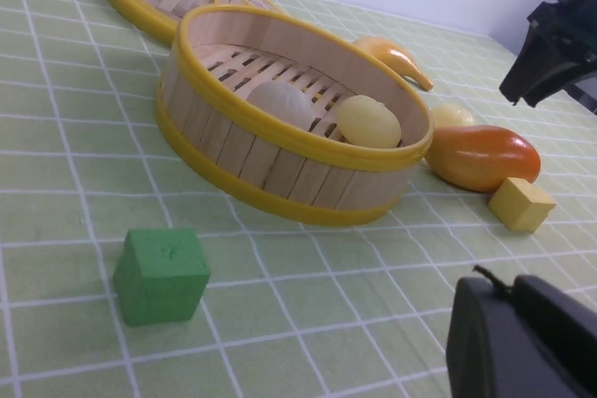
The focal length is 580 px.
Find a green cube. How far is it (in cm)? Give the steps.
Position in the image: (161, 271)
Edge pixels: (156, 229), (166, 322)
Span in pixels = √((166 - 156)² + (322 - 229)²) = 94 px
Real span ≈ 4.6 cm
Depth = focal length · real span / span in pixels = 580 · 4.6 / 94 = 28.4 cm
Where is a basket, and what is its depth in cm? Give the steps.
Position in the image: (323, 181)
Edge pixels: (168, 58), (407, 178)
Span in pixels = √((407 - 168)² + (178 - 58)²) = 267 px
Real span ≈ 19.5 cm
Depth = focal length · real span / span in pixels = 580 · 19.5 / 267 = 42.4 cm
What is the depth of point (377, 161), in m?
0.388
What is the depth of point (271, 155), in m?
0.375
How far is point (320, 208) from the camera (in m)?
0.399
